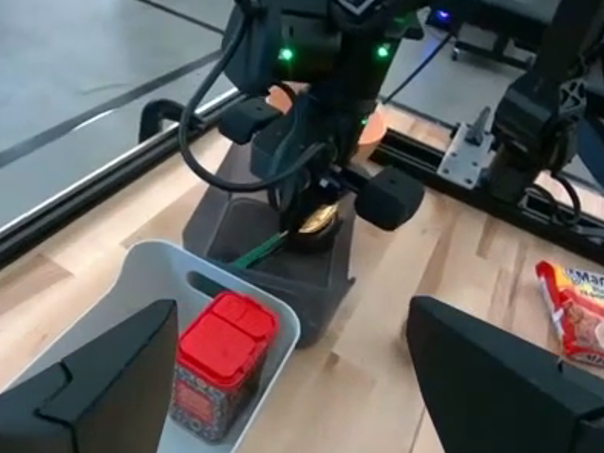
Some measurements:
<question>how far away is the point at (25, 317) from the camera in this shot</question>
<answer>roughly 37.3 cm</answer>
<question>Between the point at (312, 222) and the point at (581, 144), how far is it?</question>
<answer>roughly 175.0 cm</answer>
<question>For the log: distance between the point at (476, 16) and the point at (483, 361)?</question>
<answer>roughly 112.3 cm</answer>
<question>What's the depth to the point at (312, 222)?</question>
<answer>roughly 47.0 cm</answer>
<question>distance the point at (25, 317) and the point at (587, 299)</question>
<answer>roughly 53.1 cm</answer>
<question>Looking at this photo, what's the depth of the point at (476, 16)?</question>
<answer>roughly 105.5 cm</answer>
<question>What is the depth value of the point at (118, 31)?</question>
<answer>roughly 299.2 cm</answer>
